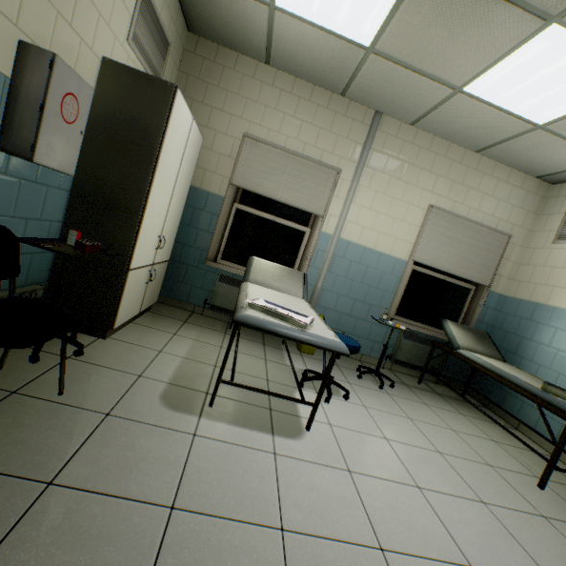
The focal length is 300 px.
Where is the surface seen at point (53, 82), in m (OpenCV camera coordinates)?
(-1.26, -1.10, 1.70)

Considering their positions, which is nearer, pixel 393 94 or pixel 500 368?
pixel 500 368

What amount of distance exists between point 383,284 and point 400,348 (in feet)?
3.17

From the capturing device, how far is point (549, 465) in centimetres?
249

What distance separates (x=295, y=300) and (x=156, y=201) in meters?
1.63

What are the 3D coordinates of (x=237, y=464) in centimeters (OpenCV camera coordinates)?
(-25, 100, 167)

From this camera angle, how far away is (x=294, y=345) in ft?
13.8

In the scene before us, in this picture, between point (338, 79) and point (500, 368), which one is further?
point (338, 79)

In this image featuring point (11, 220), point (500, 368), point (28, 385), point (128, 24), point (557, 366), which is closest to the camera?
point (28, 385)

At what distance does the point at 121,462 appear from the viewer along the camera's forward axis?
144 cm

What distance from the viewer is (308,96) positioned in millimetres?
3951

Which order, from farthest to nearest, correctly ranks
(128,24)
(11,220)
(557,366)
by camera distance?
(557,366)
(128,24)
(11,220)

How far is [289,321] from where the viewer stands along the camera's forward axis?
210 cm

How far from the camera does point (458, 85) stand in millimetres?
3064

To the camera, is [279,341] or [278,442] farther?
[279,341]

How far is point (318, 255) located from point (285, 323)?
2332 millimetres

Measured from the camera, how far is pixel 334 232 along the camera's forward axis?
13.7 ft

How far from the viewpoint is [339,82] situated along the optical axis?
3.68m

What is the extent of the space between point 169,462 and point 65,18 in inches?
105

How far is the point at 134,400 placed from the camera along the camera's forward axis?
192 cm

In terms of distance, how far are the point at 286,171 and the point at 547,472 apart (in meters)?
4.00

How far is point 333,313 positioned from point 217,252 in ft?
6.06

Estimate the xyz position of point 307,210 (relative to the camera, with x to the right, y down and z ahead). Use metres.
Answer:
(0.33, -0.97, 4.09)
